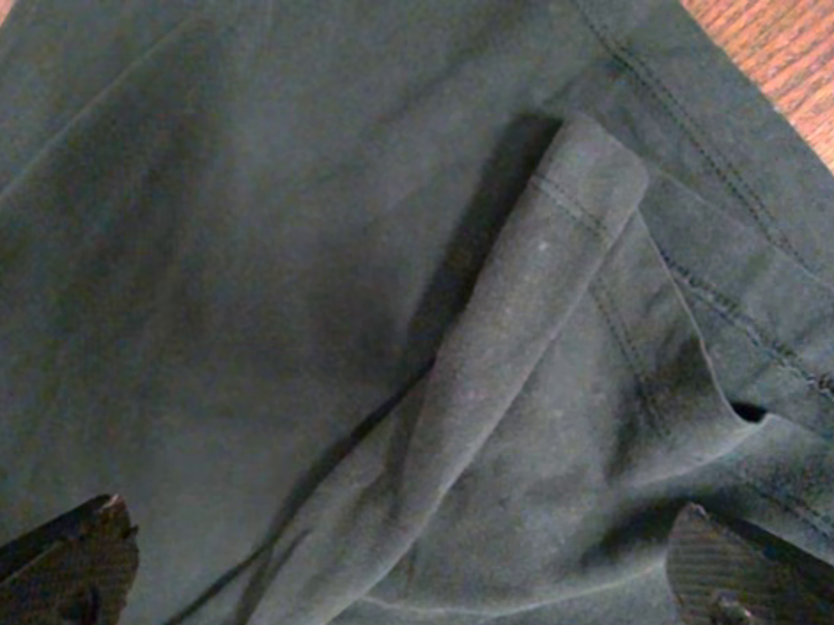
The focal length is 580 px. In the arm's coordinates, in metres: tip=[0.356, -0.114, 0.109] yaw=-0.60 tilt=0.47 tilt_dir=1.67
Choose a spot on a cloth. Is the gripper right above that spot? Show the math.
Cloth: at (294, 298)
Going straight down, the gripper lands at: (500, 400)
Offset right in the picture ≈ -0.084 m
Offset up in the picture ≈ 0.033 m
Picture right, in the arm's axes = (cos(yaw), sin(yaw)) = (cos(-0.60), sin(-0.60)) = (0.825, -0.565)
Picture up, in the arm's axes = (-sin(yaw), cos(yaw)) = (0.565, 0.825)
Move = offset right × picture right + offset up × picture up = -0.084 × (0.825, -0.565) + 0.033 × (0.565, 0.825) = (-0.051, 0.075) m
Target = tip + move = (0.356, -0.114) + (-0.051, 0.075) = (0.305, -0.039) m
Distance to move = √((-0.051)² + 0.075²) = 0.091 m
Lined up (within 0.02 m)? 0.091 ≥ 0.02, so no
